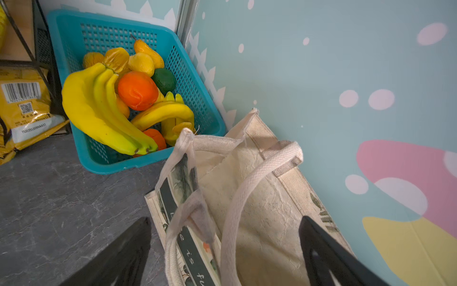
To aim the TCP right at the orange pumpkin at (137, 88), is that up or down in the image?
Up
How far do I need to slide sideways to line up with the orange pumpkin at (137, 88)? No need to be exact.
Left: 168 millimetres
